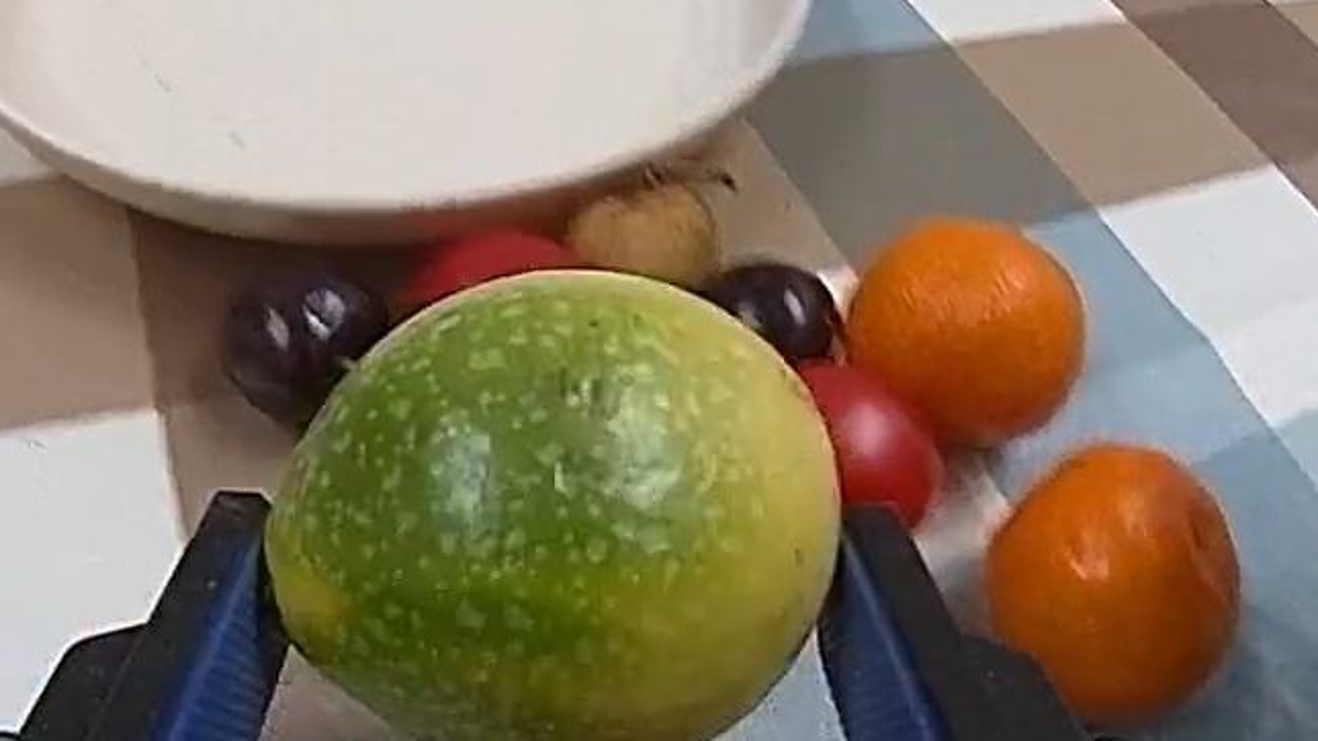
How wide is the greener speckled fruit at x=559, y=518 from the gripper's point of view?
About 4.5 cm.
What is the distance between the camera and the greener speckled fruit at x=559, y=518?
Its depth is about 9.4 cm.
Give the depth of the dark round fruit at x=285, y=332 relative to the camera.
Estimated at 19.0 cm.
